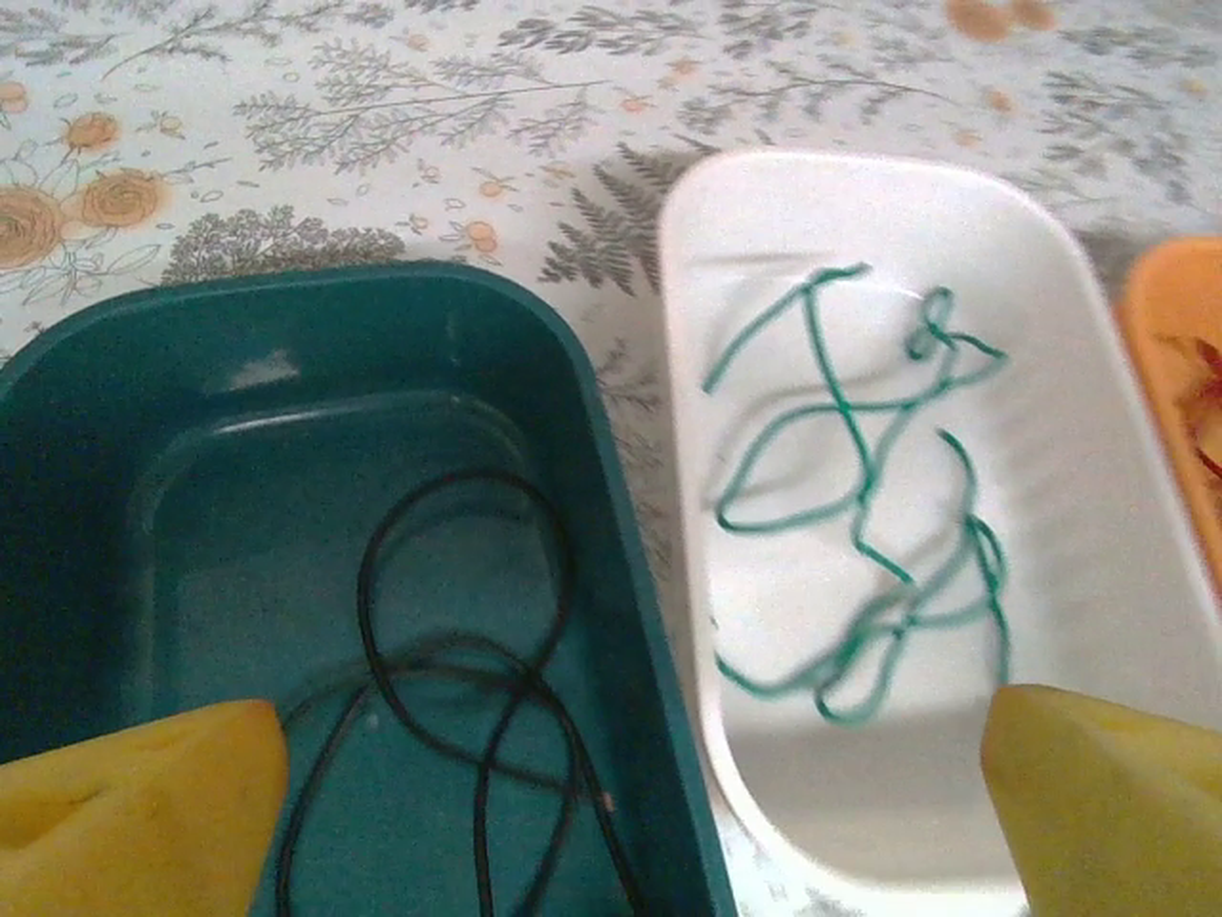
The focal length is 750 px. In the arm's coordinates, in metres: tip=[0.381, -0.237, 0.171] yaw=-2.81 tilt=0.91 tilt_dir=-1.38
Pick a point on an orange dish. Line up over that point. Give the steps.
Orange dish: pixel (1175, 344)
Going straight down, the gripper lands at: (542, 783)
Error right in the image ≈ 0.277 m
Error up in the image ≈ 0.180 m
Image right, in the arm's axes = (cos(yaw), sin(yaw)) = (cos(-2.81), sin(-2.81)) = (-0.946, -0.326)
Image up, in the arm's axes = (-sin(yaw), cos(yaw)) = (0.326, -0.946)
Move = error right * image right + error up * image up = 0.277 * (-0.946, -0.326) + 0.180 * (0.326, -0.946) = (-0.203, -0.261) m
Goal = tip + move = (0.381, -0.237) + (-0.203, -0.261) = (0.178, -0.498) m
Length of the move = sqrt((-0.203)^2 + (-0.261)^2) = 0.331 m
Lined up to begin with (within 0.02 m)? 0.331 >= 0.02, so no
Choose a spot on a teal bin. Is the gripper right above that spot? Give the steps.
Teal bin: pixel (115, 383)
Going straight down, the gripper lands at: (542, 783)
Error right in the image ≈ -0.133 m
Error up in the image ≈ 0.105 m
Image right, in the arm's axes = (cos(yaw), sin(yaw)) = (cos(-2.81), sin(-2.81)) = (-0.946, -0.326)
Image up, in the arm's axes = (-sin(yaw), cos(yaw)) = (0.326, -0.946)
Move = error right * image right + error up * image up = -0.133 * (-0.946, -0.326) + 0.105 * (0.326, -0.946) = (0.160, -0.056) m
Goal = tip + move = (0.381, -0.237) + (0.160, -0.056) = (0.541, -0.293) m
Length of the move = sqrt(0.160^2 + (-0.056)^2) = 0.170 m
Lined up (within 0.02 m)? 0.170 >= 0.02, so no
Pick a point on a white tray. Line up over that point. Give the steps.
White tray: pixel (1127, 497)
Going straight down, the gripper lands at: (542, 783)
Error right in the image ≈ 0.188 m
Error up in the image ≈ 0.084 m
Image right, in the arm's axes = (cos(yaw), sin(yaw)) = (cos(-2.81), sin(-2.81)) = (-0.946, -0.326)
Image up, in the arm's axes = (-sin(yaw), cos(yaw)) = (0.326, -0.946)
Move = error right * image right + error up * image up = 0.188 * (-0.946, -0.326) + 0.084 * (0.326, -0.946) = (-0.150, -0.141) m
Goal = tip + move = (0.381, -0.237) + (-0.150, -0.141) = (0.231, -0.378) m
Length of the move = sqrt((-0.150)^2 + (-0.141)^2) = 0.206 m
Lined up to begin with (within 0.02 m)? 0.206 >= 0.02, so no
